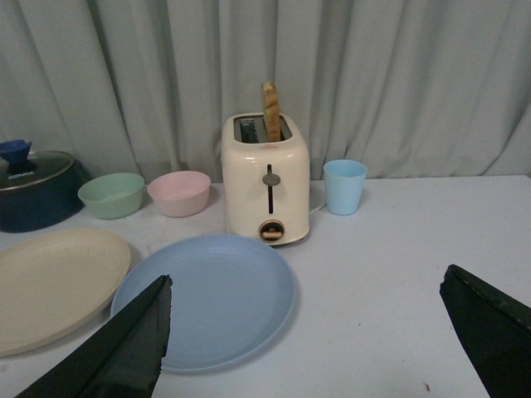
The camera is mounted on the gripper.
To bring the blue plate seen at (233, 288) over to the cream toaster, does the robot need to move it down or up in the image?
up
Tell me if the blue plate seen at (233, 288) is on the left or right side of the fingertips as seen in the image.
left
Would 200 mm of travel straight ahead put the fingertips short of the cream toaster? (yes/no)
yes
